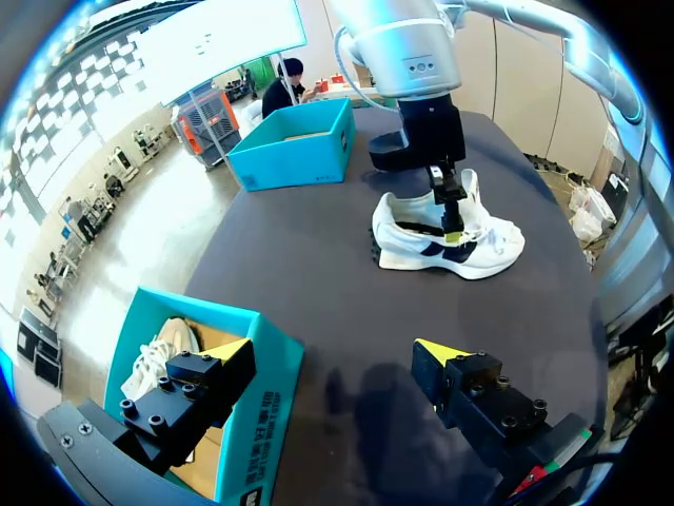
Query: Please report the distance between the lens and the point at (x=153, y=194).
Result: Roughly 315.4 cm.
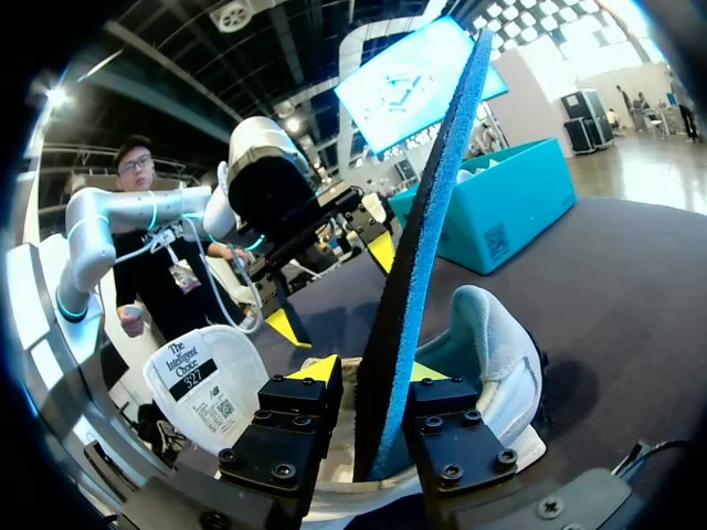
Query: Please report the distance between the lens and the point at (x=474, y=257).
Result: Roughly 32.7 cm.
